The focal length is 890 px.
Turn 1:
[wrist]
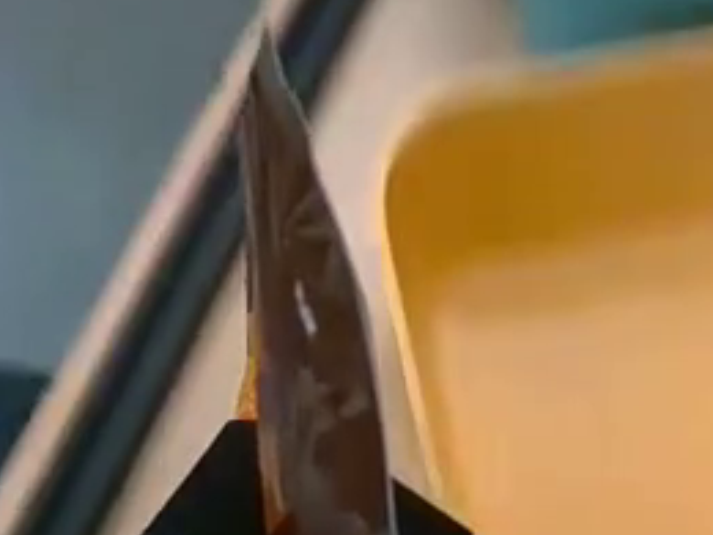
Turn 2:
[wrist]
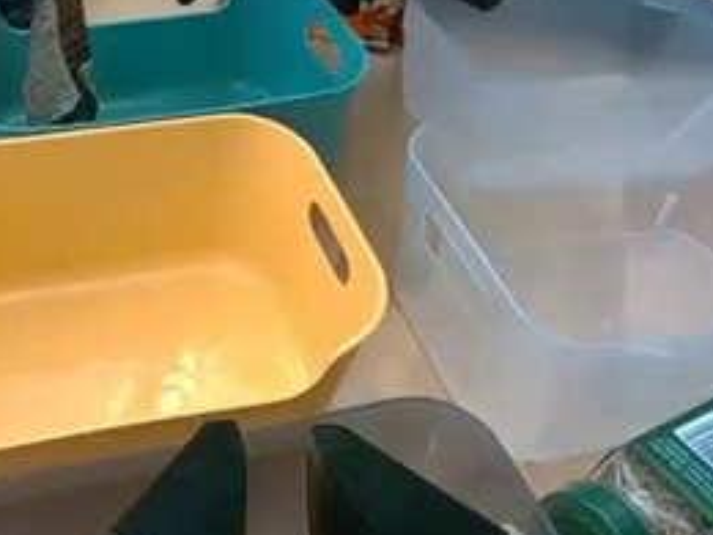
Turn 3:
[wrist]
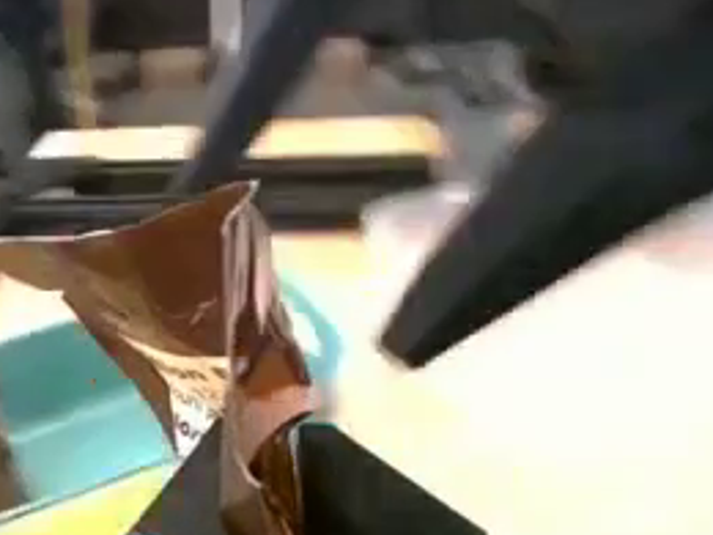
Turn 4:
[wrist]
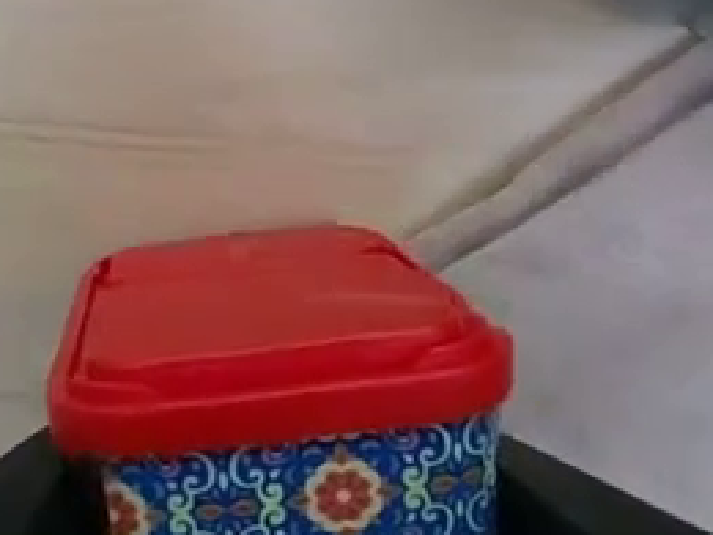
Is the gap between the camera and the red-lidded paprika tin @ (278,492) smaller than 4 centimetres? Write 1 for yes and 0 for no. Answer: 0
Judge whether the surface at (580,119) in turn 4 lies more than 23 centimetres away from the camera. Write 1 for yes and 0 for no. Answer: 0
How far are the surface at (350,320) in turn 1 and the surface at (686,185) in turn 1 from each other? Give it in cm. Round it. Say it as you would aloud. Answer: Twenty-four centimetres.
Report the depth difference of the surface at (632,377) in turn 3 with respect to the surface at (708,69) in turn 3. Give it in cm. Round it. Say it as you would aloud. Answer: Twenty-nine centimetres.
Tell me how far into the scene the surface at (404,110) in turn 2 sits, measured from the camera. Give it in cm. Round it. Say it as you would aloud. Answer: Fifty-eight centimetres.
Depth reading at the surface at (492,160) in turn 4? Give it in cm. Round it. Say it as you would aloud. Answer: Fifteen centimetres.
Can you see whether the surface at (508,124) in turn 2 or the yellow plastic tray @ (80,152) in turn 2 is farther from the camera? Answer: The surface at (508,124) in turn 2.
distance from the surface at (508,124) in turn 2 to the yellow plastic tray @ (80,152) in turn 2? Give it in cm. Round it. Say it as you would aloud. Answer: Twenty-four centimetres.
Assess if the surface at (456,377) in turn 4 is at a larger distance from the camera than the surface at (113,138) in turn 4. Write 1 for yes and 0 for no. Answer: 0
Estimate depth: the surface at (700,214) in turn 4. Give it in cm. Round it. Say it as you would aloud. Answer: Sixteen centimetres.
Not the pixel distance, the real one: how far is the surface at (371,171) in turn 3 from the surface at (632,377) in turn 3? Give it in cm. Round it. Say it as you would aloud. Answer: Twenty-five centimetres.
